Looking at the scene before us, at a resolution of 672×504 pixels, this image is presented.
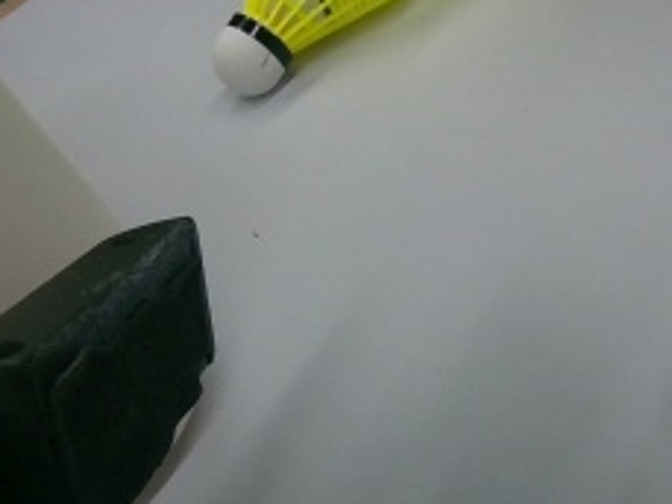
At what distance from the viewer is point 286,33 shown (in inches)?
9.71

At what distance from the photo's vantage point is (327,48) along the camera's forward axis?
0.27 m

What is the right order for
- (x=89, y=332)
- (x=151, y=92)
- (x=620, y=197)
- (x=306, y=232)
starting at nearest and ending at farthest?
1. (x=89, y=332)
2. (x=620, y=197)
3. (x=306, y=232)
4. (x=151, y=92)

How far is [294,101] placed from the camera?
0.25 m

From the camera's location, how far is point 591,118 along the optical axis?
0.19 meters

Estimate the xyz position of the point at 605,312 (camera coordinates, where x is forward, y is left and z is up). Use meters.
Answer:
(0.143, -0.064, -0.014)

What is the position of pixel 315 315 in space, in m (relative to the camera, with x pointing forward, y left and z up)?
(0.177, 0.005, -0.017)

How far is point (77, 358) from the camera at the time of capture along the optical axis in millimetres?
74

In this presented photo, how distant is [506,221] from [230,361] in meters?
0.08

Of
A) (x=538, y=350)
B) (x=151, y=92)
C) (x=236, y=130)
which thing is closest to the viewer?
(x=538, y=350)

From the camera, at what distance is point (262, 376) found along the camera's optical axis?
6.69 inches

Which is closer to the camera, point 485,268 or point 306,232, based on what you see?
point 485,268

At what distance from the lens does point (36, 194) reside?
13.0 centimetres

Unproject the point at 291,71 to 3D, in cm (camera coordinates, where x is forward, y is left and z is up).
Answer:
(26.8, 1.6, 7.3)

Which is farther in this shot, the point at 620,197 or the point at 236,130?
the point at 236,130

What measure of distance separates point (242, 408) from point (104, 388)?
0.09 m

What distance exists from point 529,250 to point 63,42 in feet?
0.99

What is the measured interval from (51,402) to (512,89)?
0.18m

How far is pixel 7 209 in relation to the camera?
12.6cm

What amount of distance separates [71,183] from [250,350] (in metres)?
0.06

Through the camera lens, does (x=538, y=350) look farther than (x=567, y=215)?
No

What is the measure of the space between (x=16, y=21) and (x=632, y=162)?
0.38 m

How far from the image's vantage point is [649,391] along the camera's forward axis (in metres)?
0.13
